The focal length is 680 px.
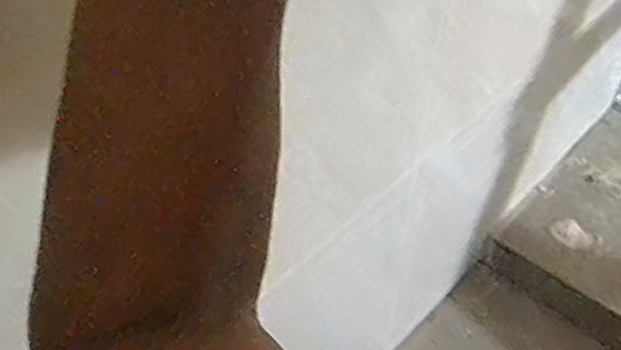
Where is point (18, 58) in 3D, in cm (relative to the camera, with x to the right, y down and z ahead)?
(-13.5, -5.4, 30.9)

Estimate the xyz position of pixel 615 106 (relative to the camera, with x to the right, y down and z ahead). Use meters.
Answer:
(0.579, -0.129, 1.318)

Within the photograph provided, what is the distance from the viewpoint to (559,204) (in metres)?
1.142

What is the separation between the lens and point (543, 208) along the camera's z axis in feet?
3.705

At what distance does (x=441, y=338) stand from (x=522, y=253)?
0.183m

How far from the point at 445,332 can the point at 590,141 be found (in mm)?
465

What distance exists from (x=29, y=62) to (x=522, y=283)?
3.124 ft

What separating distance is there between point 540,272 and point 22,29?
93.0 cm

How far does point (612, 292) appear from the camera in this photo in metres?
1.031

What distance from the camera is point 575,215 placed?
3.713 ft

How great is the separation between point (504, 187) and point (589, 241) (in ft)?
0.520

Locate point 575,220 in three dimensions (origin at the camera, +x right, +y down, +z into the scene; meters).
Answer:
(0.429, 0.074, 1.119)

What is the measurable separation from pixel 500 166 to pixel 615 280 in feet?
0.792

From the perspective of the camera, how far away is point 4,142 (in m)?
0.328

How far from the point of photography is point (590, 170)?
1.202 m

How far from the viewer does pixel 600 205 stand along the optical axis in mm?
1156

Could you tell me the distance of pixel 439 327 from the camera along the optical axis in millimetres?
1055

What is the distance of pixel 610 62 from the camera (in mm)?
1307
